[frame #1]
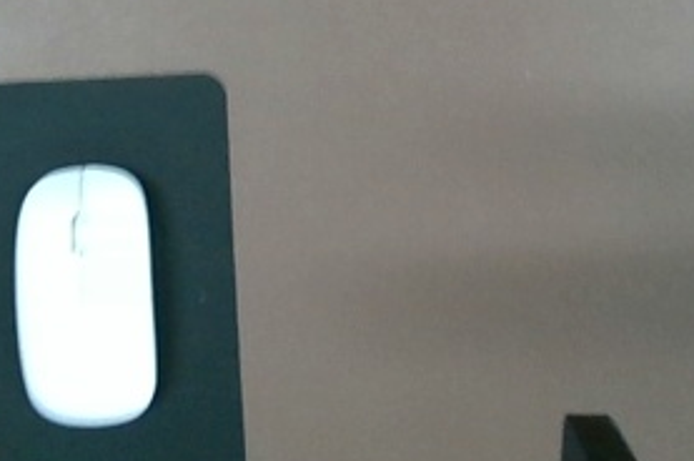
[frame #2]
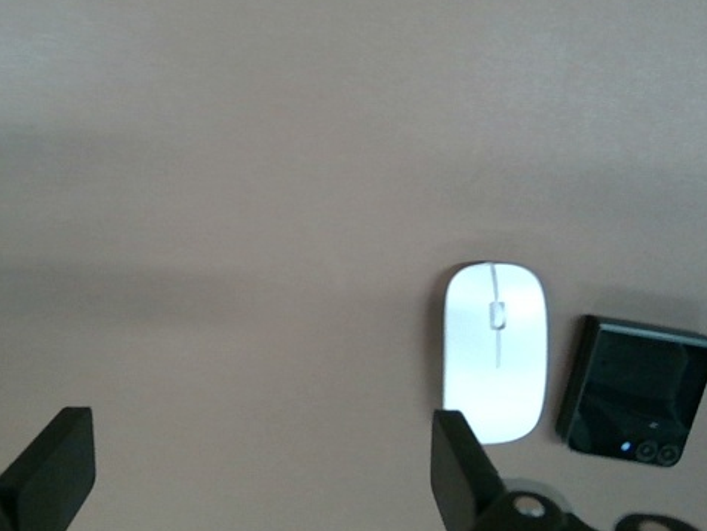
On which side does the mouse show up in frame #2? right
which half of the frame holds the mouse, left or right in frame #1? left
